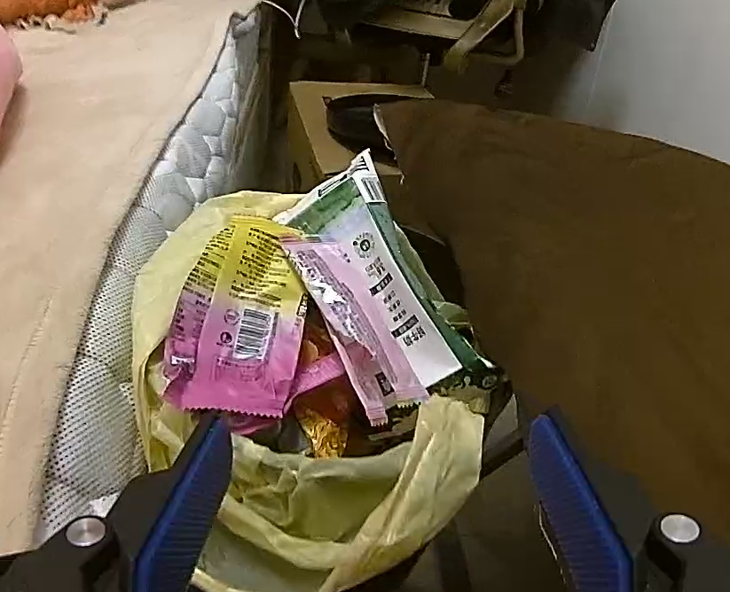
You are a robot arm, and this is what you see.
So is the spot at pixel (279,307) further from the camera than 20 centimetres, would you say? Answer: yep
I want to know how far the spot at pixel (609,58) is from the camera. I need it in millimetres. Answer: About 1321 millimetres from the camera.
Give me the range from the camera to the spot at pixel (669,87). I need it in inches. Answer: Somewhere near 42.4 inches.
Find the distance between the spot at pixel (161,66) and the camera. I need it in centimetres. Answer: 57.0 centimetres, roughly.
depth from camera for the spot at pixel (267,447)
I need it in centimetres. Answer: It's about 24.8 centimetres away.
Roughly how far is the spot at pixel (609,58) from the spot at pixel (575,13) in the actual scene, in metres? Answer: It's about 0.364 metres.
